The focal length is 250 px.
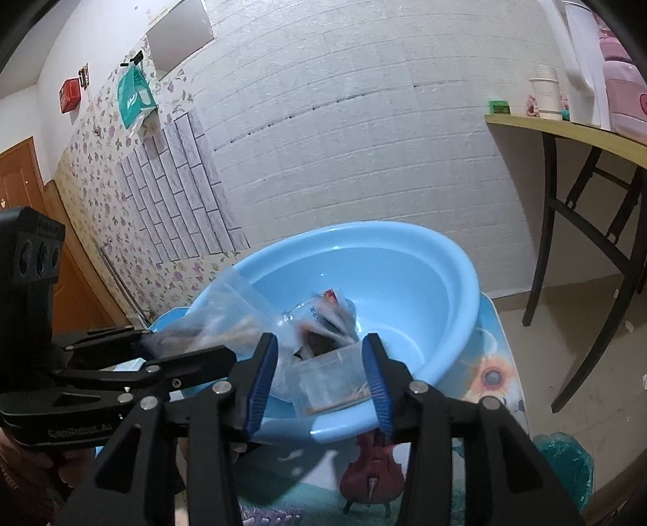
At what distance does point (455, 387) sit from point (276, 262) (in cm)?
23.7

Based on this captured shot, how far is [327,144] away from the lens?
0.687 m

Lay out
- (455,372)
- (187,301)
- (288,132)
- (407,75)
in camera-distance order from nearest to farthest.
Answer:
(455,372), (407,75), (288,132), (187,301)

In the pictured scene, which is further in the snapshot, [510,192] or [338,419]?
[510,192]

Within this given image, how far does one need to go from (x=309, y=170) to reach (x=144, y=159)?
0.756 meters

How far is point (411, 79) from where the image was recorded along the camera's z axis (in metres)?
0.526

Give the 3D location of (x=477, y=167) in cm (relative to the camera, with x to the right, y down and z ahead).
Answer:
(45.6, -28.7, 60.5)

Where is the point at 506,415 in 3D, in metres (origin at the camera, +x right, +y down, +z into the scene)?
(0.058, 0.047, 0.052)

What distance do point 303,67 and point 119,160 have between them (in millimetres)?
967

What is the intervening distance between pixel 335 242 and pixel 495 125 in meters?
0.648

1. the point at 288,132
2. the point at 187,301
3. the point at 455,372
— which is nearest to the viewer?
the point at 455,372

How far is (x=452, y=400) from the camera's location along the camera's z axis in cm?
6.6

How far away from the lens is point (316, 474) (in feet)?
0.458

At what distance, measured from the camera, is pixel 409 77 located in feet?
1.719

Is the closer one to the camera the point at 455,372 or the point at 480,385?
the point at 480,385

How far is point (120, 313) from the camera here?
1578mm

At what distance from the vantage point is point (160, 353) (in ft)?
0.443

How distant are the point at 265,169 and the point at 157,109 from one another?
562mm

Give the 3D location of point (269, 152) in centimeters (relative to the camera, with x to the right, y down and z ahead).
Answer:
(-17.0, -35.2, 73.6)

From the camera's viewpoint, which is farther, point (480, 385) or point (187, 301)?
point (187, 301)

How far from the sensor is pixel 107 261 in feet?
3.365

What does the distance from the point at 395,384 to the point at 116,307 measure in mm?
2313

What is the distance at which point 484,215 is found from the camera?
67.3cm
